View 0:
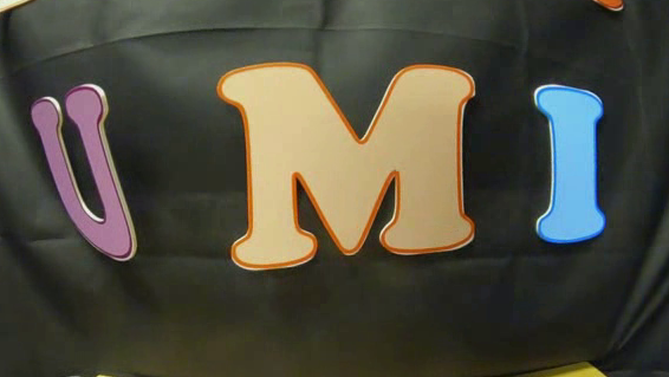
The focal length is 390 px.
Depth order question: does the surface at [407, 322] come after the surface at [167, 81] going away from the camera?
yes
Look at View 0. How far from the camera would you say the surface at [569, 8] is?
around 491 millimetres
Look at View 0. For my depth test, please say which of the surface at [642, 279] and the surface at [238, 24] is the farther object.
the surface at [642, 279]
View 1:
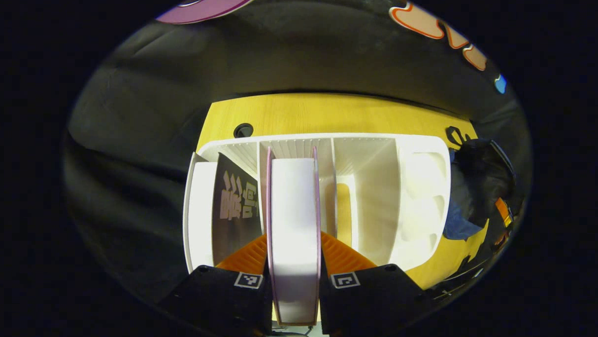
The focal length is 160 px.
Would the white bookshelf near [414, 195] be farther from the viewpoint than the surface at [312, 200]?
yes
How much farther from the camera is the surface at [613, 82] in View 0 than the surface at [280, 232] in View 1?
414 millimetres
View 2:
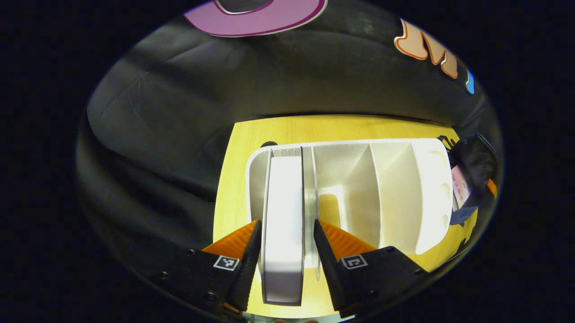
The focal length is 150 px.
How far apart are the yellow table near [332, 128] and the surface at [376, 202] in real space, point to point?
around 336 millimetres
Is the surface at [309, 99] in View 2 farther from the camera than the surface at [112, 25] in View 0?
no
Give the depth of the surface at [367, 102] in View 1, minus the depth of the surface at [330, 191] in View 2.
64 millimetres
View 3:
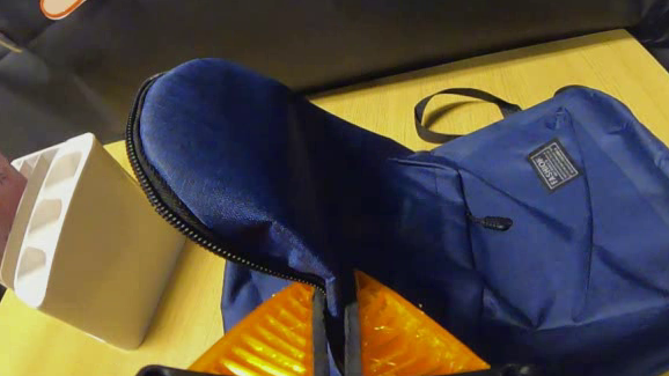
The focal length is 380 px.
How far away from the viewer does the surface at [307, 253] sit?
around 126 millimetres
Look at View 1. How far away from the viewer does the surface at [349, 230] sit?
around 298 millimetres
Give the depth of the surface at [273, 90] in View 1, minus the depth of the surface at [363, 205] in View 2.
176 millimetres
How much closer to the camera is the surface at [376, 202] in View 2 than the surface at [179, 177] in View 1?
332 millimetres
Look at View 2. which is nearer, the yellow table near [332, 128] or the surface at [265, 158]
the surface at [265, 158]
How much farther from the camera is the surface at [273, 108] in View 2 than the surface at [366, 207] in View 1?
134 millimetres
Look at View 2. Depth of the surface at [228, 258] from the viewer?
around 65 millimetres
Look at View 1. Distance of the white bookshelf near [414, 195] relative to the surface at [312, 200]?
around 153 millimetres
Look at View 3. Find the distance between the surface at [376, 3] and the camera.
around 372 millimetres
